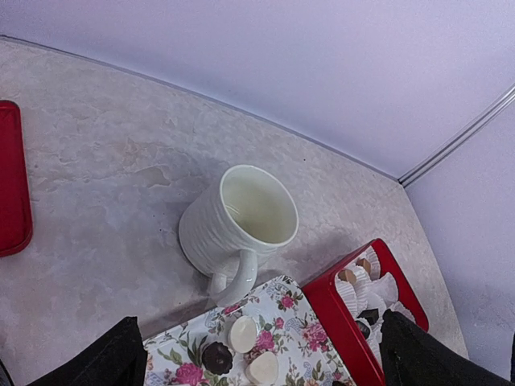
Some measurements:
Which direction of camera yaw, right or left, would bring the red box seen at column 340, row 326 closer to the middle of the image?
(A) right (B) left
A
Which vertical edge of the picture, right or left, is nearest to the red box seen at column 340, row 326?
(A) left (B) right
B
